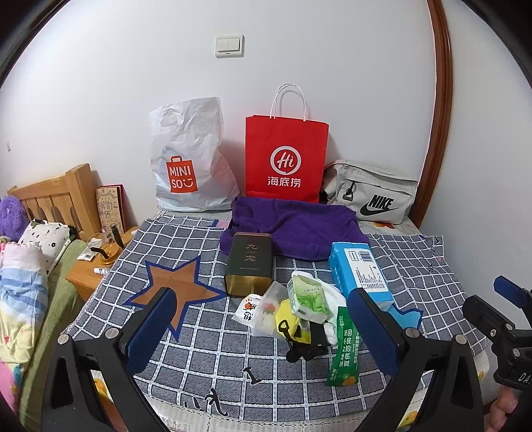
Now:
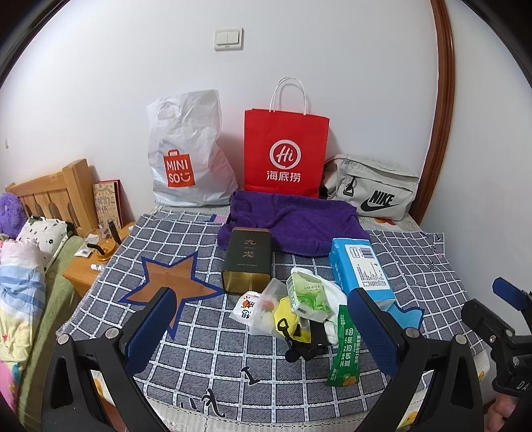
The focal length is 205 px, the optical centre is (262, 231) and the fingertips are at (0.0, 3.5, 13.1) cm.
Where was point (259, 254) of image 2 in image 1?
[260, 258]
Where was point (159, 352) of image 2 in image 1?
[163, 353]
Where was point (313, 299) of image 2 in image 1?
[312, 301]
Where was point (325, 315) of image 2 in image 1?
[324, 316]
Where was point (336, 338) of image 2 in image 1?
[336, 339]
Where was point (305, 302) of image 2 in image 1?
[305, 304]
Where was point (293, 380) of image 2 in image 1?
[293, 380]
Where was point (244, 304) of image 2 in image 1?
[246, 307]
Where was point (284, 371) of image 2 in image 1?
[285, 371]
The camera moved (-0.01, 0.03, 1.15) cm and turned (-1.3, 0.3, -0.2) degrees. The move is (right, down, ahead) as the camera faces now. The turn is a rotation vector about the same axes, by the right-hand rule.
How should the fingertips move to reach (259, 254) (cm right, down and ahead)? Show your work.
Match in image 1: (260, 258)
Lens distortion: small
With the camera's turn undone = (260, 258) rotated by (1.3, -0.3, 0.2) degrees = (259, 253)
Shift in y = 253 − 254 = -1 px, too small to triangulate
Estimated depth ≈ 34.6 cm
Right of the camera ≈ -0.6 cm
Down from the camera ≈ 4.0 cm
Offset = (right, down, depth) − fingertips = (-0.6, 4.0, 34.6) − (0.0, 3.5, 13.1) = (-0.6, 0.5, 21.5) cm
Would the fingertips close on that exact spot? no
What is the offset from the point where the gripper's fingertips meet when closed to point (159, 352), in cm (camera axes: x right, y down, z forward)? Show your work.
Match in image 1: (163, 353)
Lens distortion: too large to triangulate
Estimated depth ≈ 24.0 cm
Right of the camera ≈ -15.6 cm
Down from the camera ≈ 18.3 cm
Offset = (right, down, depth) − fingertips = (-15.6, 18.3, 24.0) − (0.0, 3.5, 13.1) = (-15.6, 14.8, 10.9) cm
Would the fingertips close on that exact spot? no
